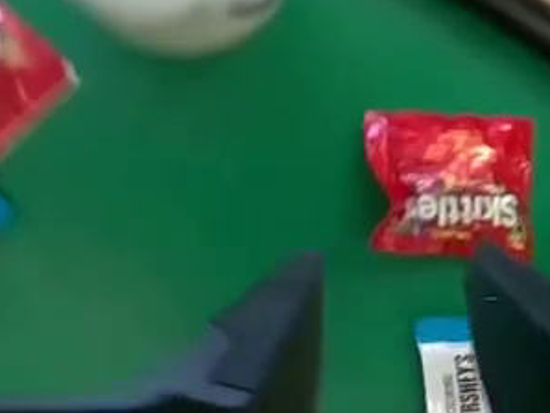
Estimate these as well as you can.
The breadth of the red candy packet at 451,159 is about 7.2 cm.
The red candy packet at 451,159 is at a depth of 27.4 cm.
